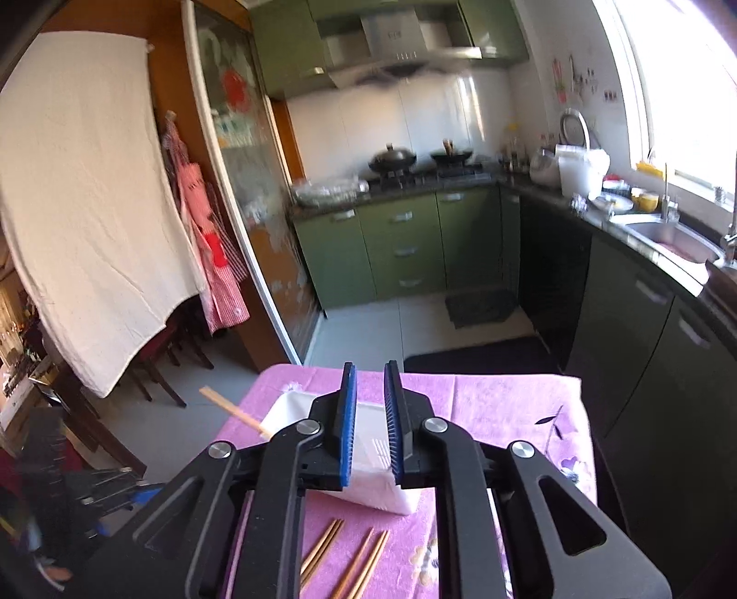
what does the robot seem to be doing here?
putting chopsticks into a white container

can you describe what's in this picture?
a two-fingered gripper reaches over a table with a white container and some chopsticks on it, in a kitchen with green cabinets.

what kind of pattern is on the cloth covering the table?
flowers and leaves

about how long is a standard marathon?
about 42 kilometres

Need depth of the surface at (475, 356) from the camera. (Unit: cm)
142

